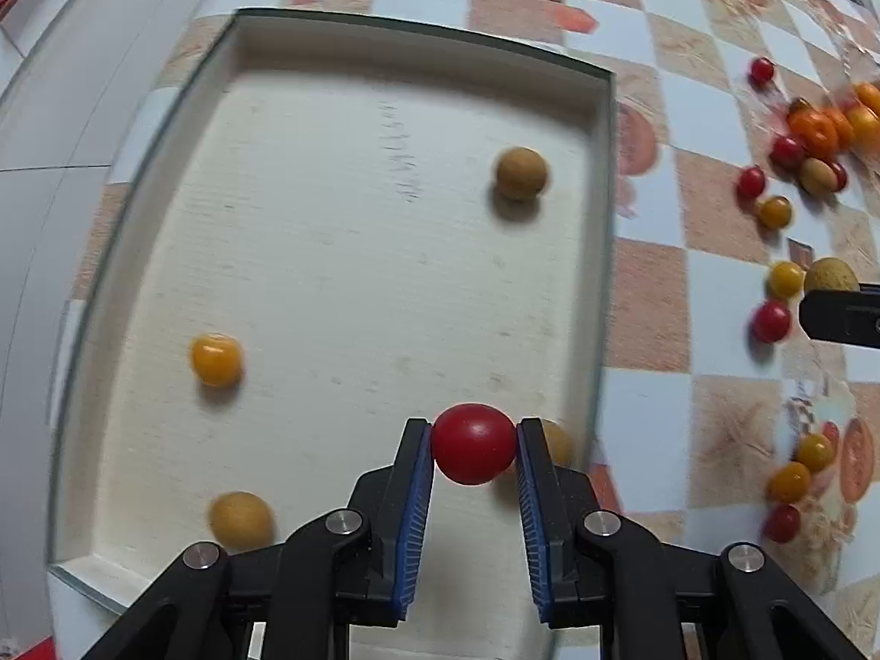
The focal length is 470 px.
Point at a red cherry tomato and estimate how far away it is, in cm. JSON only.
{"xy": [474, 453], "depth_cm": 10.4}
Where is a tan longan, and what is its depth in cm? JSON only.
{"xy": [521, 173], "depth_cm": 19.8}
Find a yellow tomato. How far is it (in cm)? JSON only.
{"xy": [215, 359], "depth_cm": 16.0}
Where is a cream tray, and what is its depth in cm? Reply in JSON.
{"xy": [348, 56], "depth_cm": 22.5}
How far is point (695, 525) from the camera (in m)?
0.189
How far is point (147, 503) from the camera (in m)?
0.156
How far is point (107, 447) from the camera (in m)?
0.159
